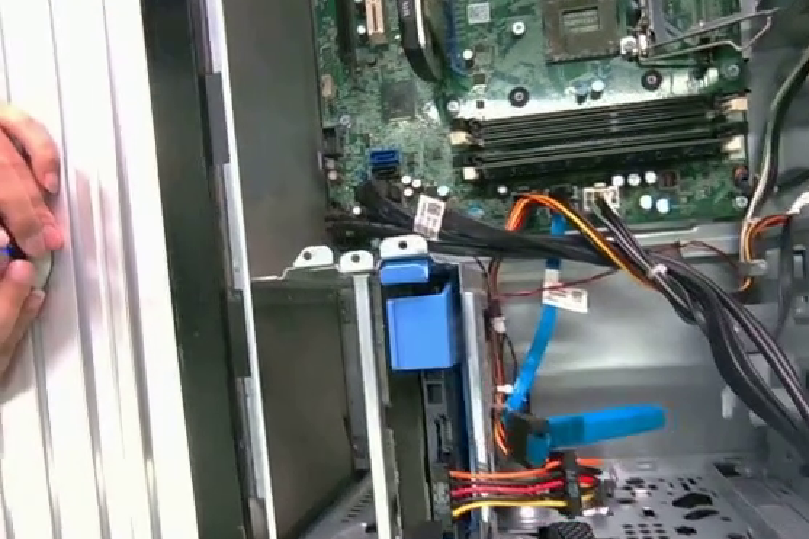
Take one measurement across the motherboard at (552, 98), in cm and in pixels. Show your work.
True size ~ 24.4 cm
Opposite edges: (321, 98), (744, 98)
Size in pixels = 744 - 321 = 423 px
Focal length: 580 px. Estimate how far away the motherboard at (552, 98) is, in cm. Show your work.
Depth = focal length * true size / size in pixels = 580 * 24.4 / 423 = 33.5 cm
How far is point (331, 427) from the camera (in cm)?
33.7
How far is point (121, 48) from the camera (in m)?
0.393
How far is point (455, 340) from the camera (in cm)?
21.7
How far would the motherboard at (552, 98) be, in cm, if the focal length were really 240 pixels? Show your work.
Depth = focal length * true size / size in pixels = 240 * 24.4 / 423 = 13.8 cm
